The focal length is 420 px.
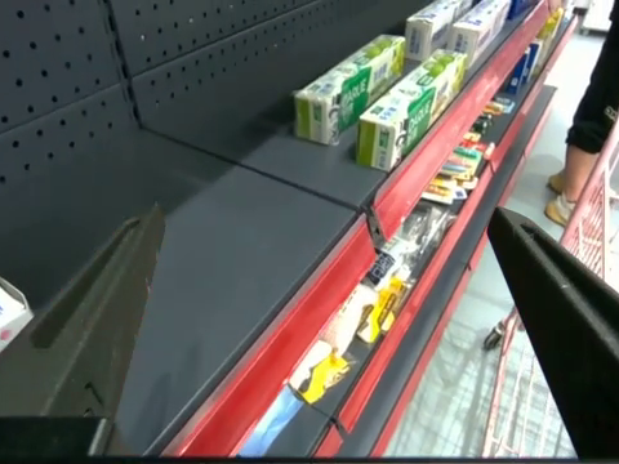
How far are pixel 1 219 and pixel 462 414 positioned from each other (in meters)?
1.19

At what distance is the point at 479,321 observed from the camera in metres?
1.40

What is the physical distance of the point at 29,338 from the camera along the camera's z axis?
0.08 metres

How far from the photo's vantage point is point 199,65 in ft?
1.83

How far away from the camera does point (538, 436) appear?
114.0 cm

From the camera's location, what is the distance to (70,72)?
1.389 ft

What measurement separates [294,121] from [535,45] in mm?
1296

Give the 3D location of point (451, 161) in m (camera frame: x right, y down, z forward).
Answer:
(0.375, -0.185, 1.133)

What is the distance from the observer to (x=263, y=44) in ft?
2.13

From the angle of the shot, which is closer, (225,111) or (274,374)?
(274,374)

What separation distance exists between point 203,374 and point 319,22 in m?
0.68

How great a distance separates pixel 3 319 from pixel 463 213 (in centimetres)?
97.7

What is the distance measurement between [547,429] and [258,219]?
117.1cm

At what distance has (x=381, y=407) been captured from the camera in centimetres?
105.2

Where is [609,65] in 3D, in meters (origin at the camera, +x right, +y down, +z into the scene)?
(0.986, -0.550, 1.428)

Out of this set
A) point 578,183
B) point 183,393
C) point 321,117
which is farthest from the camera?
point 578,183

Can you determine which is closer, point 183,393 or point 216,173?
point 183,393

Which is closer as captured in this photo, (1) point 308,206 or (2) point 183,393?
(2) point 183,393

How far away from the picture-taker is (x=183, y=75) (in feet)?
1.78

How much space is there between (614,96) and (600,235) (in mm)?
999

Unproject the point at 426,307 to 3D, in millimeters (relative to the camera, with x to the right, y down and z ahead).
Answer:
(342, 223, 1256)

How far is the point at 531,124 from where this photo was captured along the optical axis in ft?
6.55

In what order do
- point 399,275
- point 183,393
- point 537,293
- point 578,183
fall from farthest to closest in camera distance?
point 578,183
point 399,275
point 183,393
point 537,293
